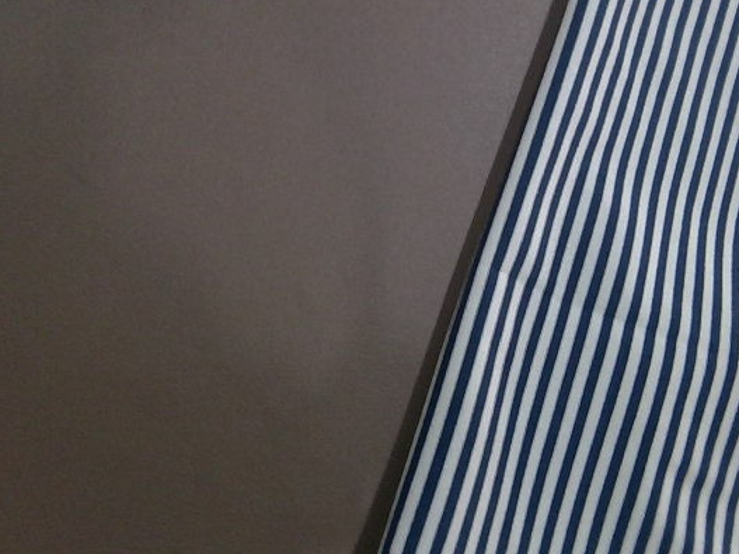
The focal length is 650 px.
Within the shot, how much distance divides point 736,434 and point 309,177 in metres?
0.14

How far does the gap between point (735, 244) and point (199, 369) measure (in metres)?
0.16

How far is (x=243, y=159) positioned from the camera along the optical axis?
17.4cm

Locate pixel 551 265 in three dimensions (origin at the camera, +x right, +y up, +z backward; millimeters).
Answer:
(52, 3, -185)

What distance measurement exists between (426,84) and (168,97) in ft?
0.23

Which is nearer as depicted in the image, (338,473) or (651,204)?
(338,473)

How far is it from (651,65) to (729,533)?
0.467ft

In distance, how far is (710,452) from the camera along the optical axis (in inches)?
7.27

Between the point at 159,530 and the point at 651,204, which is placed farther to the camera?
the point at 651,204

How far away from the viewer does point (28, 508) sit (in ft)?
0.51

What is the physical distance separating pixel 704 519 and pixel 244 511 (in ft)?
0.42

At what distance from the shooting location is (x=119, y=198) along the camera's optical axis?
166 mm

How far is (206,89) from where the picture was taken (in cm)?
17.4

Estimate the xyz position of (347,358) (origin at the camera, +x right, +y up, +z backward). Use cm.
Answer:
(-0.6, -2.2, -17.3)

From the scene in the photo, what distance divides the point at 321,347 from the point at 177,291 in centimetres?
3.9

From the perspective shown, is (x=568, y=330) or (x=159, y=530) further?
(x=568, y=330)

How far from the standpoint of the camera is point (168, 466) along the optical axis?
6.37 inches

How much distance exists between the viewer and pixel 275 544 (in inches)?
6.48

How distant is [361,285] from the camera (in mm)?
176

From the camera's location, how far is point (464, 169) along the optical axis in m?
0.18

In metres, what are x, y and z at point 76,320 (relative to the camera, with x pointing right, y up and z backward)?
(-0.071, -0.011, -0.161)
